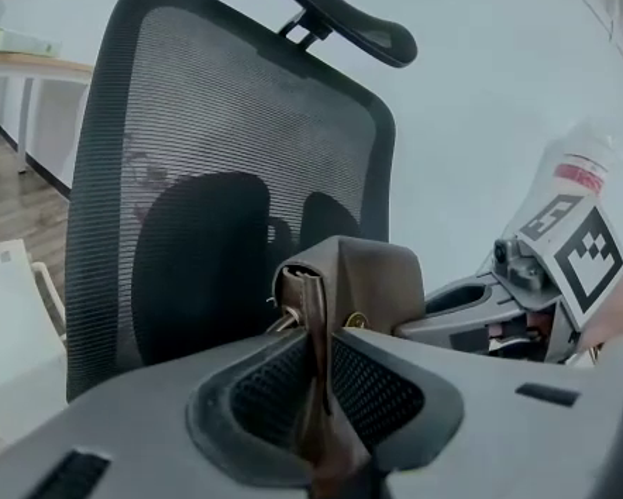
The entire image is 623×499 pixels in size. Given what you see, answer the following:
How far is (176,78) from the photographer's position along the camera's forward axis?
159 mm

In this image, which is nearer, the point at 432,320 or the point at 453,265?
the point at 432,320

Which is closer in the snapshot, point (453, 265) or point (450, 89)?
point (450, 89)

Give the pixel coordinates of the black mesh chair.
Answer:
(213, 124)

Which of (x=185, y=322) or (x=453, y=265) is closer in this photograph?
(x=185, y=322)

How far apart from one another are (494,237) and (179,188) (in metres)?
0.98

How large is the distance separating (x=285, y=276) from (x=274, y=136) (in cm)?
20.5

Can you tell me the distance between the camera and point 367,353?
3.39 inches

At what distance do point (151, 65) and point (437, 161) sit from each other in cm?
73.2

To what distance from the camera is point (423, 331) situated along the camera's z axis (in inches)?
5.71

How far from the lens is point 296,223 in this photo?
26.4 cm

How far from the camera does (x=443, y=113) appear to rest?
0.52m

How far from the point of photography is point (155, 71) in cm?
14.3

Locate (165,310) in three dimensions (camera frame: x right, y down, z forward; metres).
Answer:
(-0.133, 0.059, 0.172)

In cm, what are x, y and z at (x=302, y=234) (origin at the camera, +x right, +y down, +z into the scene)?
(-1.2, -1.9, 27.0)

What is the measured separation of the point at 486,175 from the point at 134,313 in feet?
3.04

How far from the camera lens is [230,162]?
0.21m

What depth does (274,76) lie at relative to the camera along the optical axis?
241 millimetres
